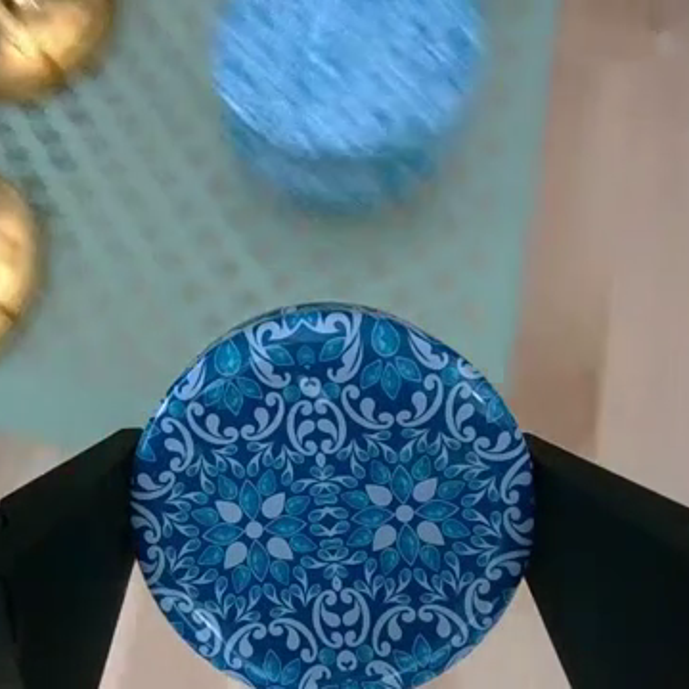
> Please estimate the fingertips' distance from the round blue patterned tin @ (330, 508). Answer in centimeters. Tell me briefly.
About 1.8 cm from the round blue patterned tin @ (330, 508).
